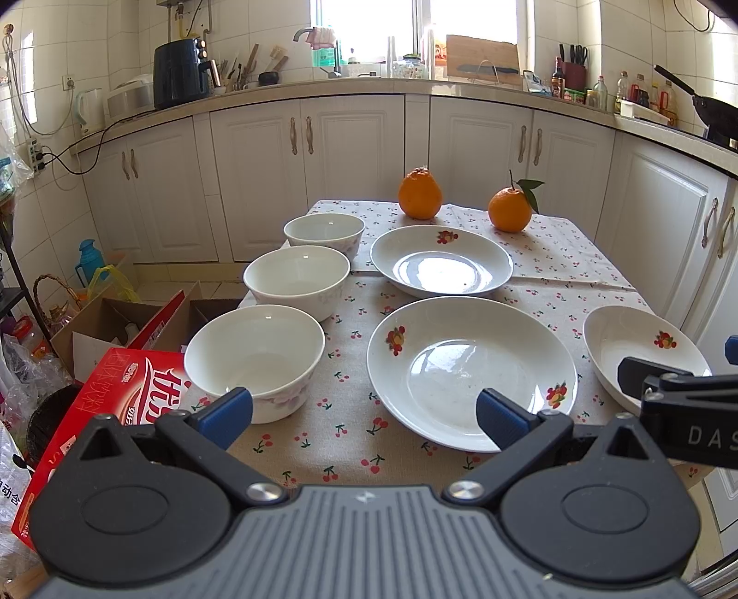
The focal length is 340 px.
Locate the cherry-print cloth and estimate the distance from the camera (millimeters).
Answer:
[346,406], 271 millimeters

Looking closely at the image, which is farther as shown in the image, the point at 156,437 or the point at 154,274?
the point at 154,274

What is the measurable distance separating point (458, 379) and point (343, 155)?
1.086m

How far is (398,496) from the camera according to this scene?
0.188 ft

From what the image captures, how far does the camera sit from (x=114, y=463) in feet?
0.190

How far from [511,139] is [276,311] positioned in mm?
1145

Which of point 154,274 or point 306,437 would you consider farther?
point 154,274

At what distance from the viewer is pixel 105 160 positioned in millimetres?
1172

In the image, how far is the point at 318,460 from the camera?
22.7cm

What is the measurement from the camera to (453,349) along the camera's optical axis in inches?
12.49

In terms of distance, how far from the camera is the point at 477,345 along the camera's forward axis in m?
0.320

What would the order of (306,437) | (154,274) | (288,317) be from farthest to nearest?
1. (154,274)
2. (288,317)
3. (306,437)

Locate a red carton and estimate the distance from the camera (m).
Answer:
(98, 389), 0.444 m

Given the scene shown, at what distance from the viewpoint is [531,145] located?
1.048 meters

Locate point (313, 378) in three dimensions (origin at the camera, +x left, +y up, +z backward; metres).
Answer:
(0.046, -0.061, -0.296)

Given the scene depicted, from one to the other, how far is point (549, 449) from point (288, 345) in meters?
0.246

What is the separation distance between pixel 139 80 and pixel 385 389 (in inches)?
68.23

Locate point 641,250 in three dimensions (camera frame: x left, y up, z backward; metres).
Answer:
(-0.950, 0.205, -0.888)

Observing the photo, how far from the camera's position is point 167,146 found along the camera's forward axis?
1.150 m
